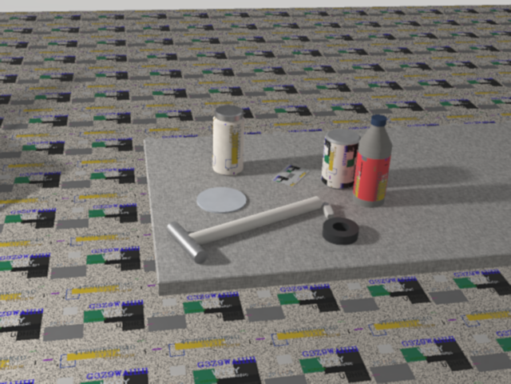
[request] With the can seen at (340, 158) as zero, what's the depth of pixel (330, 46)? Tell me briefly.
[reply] 3.5 meters farther.
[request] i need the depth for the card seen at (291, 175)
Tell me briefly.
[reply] Looks like 1.5 meters.
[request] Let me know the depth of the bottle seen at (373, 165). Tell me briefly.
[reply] Estimated at 1.4 meters.
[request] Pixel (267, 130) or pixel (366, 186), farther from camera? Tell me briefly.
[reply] It would be pixel (267, 130).
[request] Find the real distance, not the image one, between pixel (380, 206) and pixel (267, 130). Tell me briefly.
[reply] Roughly 2.3 meters in a straight line.
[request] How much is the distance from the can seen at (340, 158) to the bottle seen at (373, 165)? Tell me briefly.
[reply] That's roughly 0.1 meters.
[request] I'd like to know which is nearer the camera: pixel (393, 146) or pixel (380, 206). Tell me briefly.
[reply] Pretty sure it's pixel (380, 206).
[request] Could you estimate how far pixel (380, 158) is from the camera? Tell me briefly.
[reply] Close to 1.3 meters.
